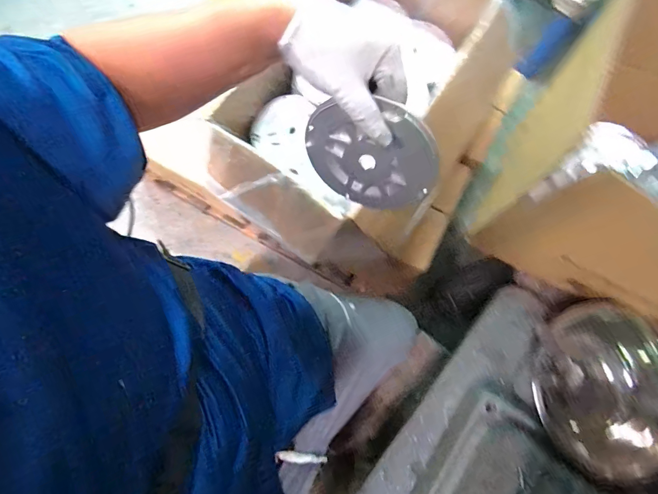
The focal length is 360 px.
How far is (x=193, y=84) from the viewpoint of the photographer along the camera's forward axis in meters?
0.323

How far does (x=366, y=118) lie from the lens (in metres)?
0.306

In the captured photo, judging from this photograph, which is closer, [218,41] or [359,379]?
[218,41]

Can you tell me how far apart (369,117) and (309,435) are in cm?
47.9

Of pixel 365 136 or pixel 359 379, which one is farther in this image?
pixel 359 379

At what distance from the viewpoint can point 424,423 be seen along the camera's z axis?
56.2cm

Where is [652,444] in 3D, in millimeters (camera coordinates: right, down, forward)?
(441, 270, 497)

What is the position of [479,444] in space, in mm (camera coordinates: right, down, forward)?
(215, 281, 519)

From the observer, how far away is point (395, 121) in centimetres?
31.7

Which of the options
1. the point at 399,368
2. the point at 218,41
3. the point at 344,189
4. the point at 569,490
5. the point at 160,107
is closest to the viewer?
the point at 218,41

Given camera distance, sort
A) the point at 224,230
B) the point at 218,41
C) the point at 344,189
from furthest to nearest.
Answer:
the point at 224,230 → the point at 344,189 → the point at 218,41

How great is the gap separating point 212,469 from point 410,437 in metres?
0.337

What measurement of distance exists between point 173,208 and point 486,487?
47.36 inches

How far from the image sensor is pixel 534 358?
57.3cm

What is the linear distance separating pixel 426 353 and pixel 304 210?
0.544 metres

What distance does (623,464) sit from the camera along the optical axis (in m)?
0.503

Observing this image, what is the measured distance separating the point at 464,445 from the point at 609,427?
0.732 feet

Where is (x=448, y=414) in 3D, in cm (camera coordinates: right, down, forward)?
(18.2, 25.5, 55.6)

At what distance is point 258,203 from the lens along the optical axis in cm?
56.5

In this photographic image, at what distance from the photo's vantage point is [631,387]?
1.784ft

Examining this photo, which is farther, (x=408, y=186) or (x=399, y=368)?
(x=399, y=368)

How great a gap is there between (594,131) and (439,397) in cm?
43.3

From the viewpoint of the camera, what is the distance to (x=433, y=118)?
54.3 cm
